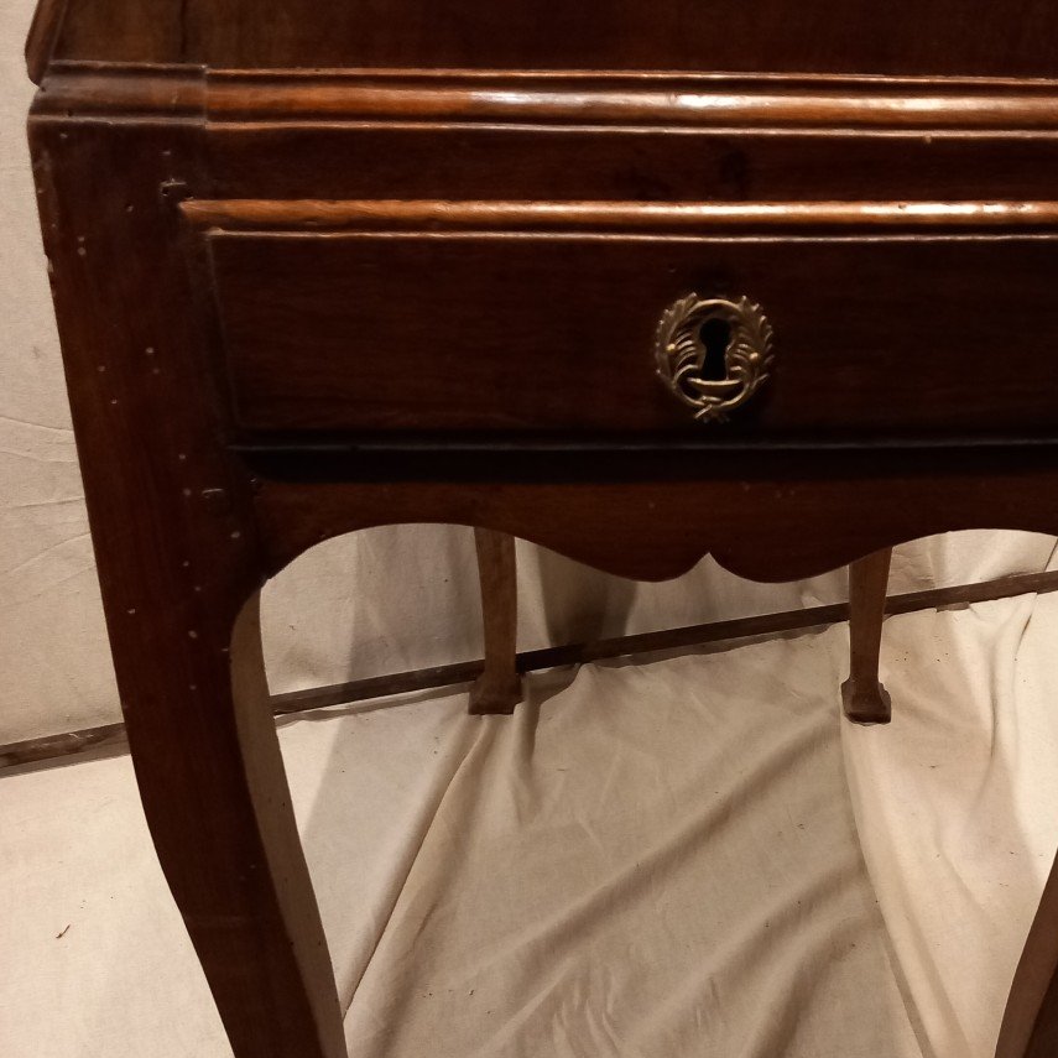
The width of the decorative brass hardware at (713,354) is 4.4cm.
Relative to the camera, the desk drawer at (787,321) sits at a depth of 74.8cm.
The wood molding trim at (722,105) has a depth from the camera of 71.8cm.
